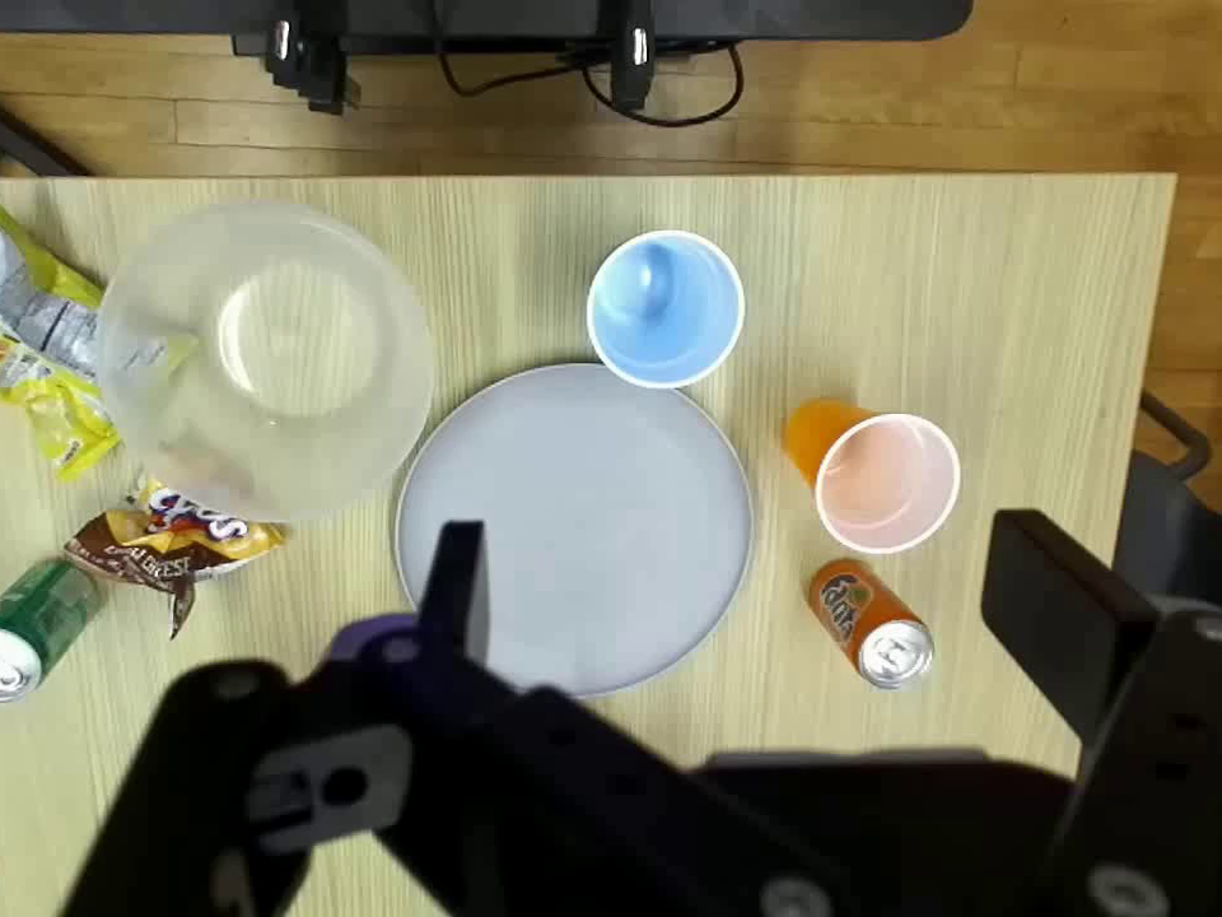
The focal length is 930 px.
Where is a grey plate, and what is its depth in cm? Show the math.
Pixel: (581, 524)
Edges: (450, 413), (709, 634)
Size in the image = √((709 - 450)² + (634 - 413)²) = 340 px
Actual size ≈ 26.4 cm
Depth = focal length · actual size / size in the image = 930 · 26.4 / 340 = 72.2 cm
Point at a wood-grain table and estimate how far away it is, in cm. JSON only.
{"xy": [1050, 330], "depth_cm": 68.3}
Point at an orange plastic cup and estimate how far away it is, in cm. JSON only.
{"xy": [881, 480], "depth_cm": 68.6}
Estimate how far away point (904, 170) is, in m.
1.394
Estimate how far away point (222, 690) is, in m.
0.106
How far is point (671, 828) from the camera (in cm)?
7.8
